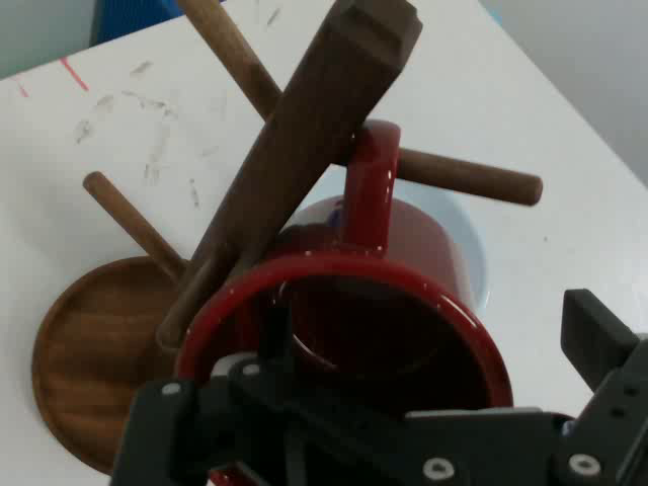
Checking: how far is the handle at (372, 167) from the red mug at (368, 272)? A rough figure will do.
~0.03 metres
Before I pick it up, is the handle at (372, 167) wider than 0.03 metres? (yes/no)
No
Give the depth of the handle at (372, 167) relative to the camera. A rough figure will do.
~0.18 metres
